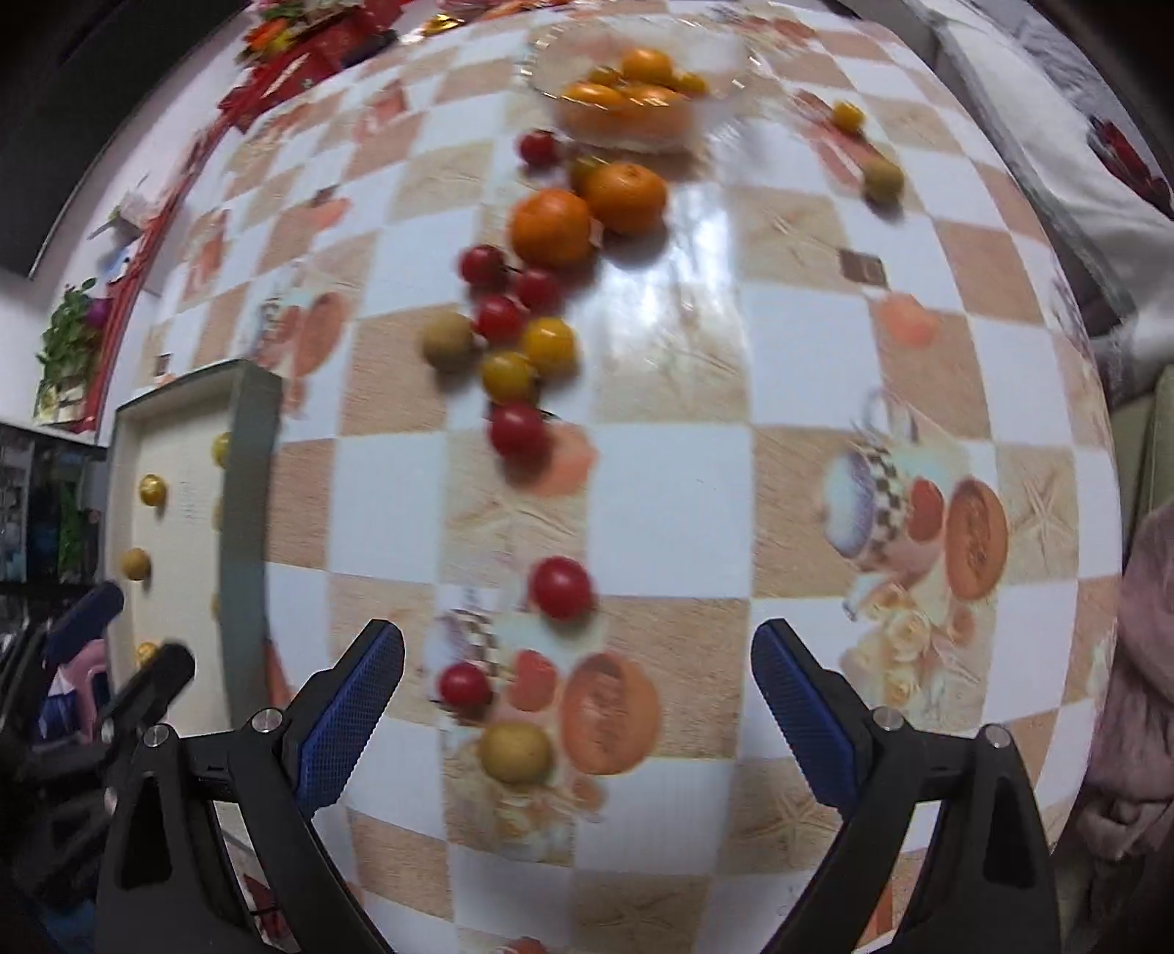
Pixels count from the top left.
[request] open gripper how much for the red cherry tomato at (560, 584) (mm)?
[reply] ~22 mm
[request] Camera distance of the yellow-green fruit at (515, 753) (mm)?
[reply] ~147 mm
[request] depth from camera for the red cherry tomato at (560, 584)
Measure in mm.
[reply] ~154 mm
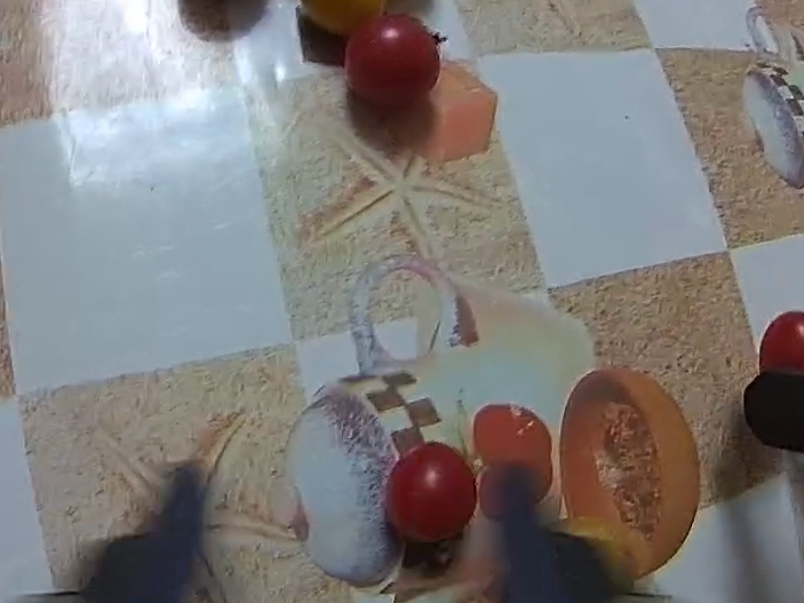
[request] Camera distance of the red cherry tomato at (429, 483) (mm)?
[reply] ~138 mm
